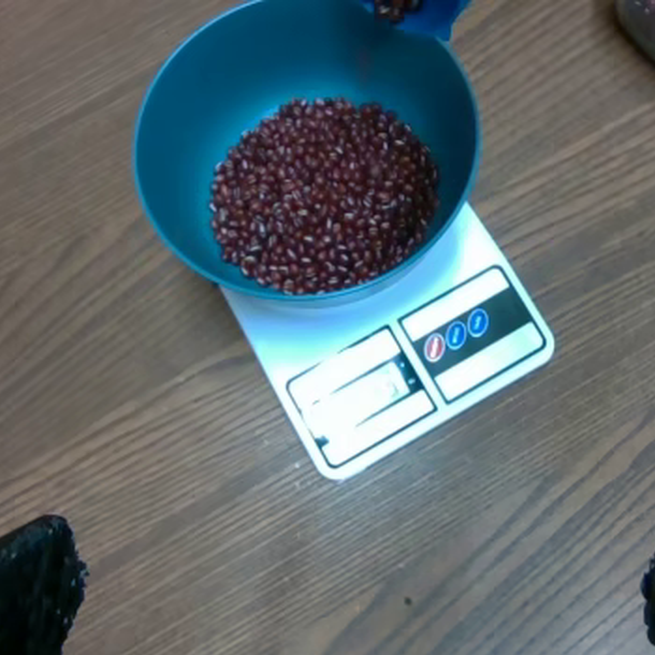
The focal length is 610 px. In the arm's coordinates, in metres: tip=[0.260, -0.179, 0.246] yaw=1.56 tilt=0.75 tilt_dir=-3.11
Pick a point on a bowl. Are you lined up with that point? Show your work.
Bowl: at (285, 49)
Spot straight below the gripper: (393, 531)
Gap right in the image ≈ -0.059 m
Gap up in the image ≈ 0.254 m
Image right, in the arm's axes = (cos(yaw), sin(yaw)) = (cos(1.56), sin(1.56)) = (0.011, 1.000)
Image up, in the arm's axes = (-sin(yaw), cos(yaw)) = (-1.000, 0.011)
Move = gap right × image right + gap up × image up = -0.059 × (0.011, 1.000) + 0.254 × (-1.000, 0.011) = (-0.255, -0.056) m
New position = tip + move = (0.260, -0.179) + (-0.255, -0.056) = (0.005, -0.235) m
Length of the move = √((-0.255)² + (-0.056)²) = 0.261 m
Lined up (within 0.02 m)? 0.261 ≥ 0.02, so no
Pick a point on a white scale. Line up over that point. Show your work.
White scale: at (380, 363)
Spot straight below the gripper: (393, 531)
Gap right in the image ≈ -0.007 m
Gap up in the image ≈ 0.090 m
Image right, in the arm's axes = (cos(yaw), sin(yaw)) = (cos(1.56), sin(1.56)) = (0.011, 1.000)
Image up, in the arm's axes = (-sin(yaw), cos(yaw)) = (-1.000, 0.011)
Move = gap right × image right + gap up × image up = -0.007 × (0.011, 1.000) + 0.090 × (-1.000, 0.011) = (-0.090, -0.006) m
New position = tip + move = (0.260, -0.179) + (-0.090, -0.006) = (0.170, -0.185) m
Length of the move = √((-0.090)² + (-0.006)²) = 0.090 m
Lined up before the move (within 0.02 m)? 0.090 ≥ 0.02, so no
